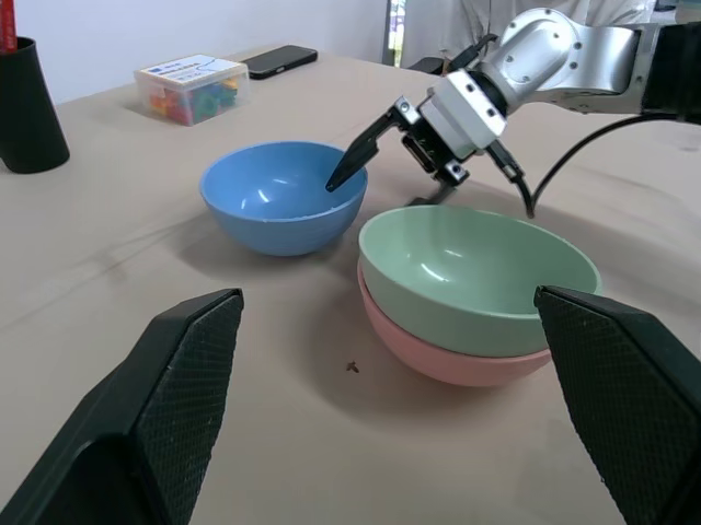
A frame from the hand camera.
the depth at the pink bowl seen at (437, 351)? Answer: It's roughly 8.7 inches from the lens.
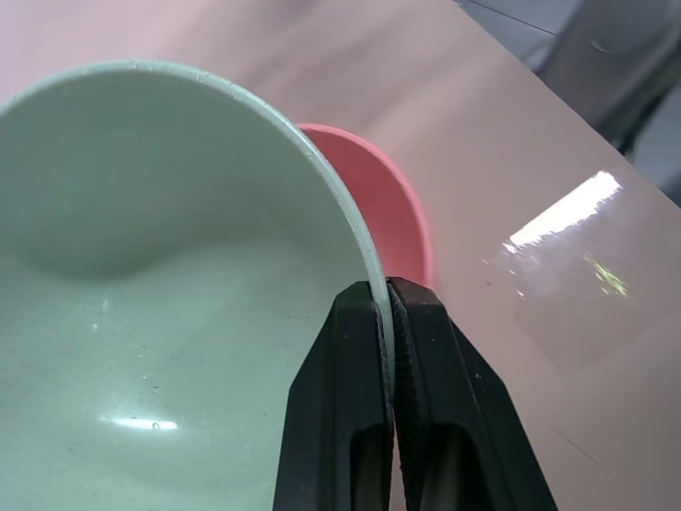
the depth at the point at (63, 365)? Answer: It's roughly 5.4 inches from the lens.
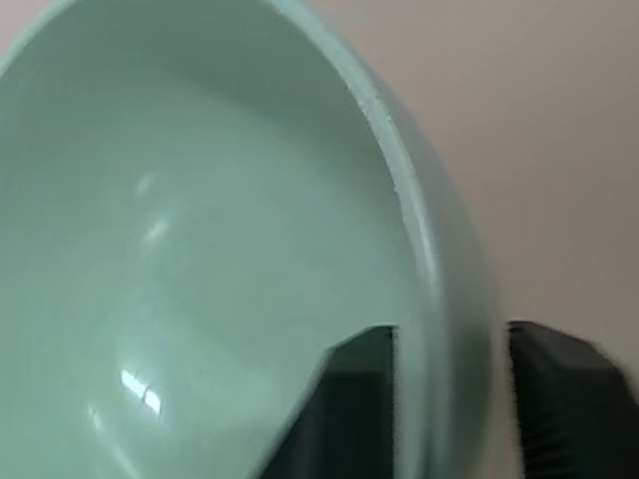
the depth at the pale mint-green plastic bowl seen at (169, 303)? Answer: It's roughly 6.6 inches from the lens.
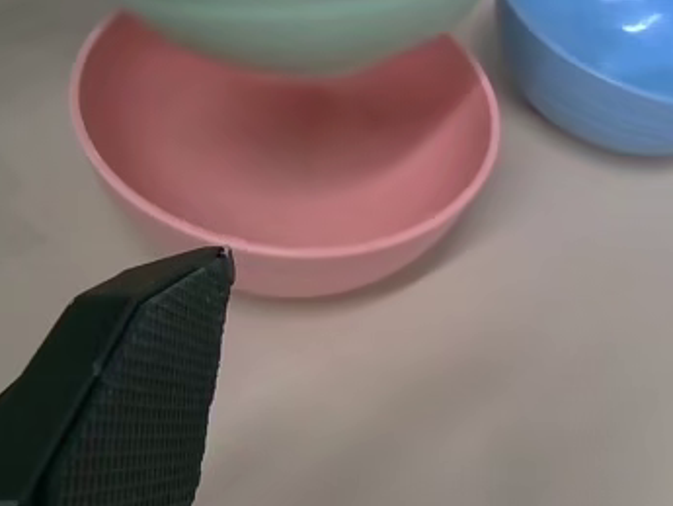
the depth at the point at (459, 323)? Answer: It's roughly 10.6 inches from the lens.
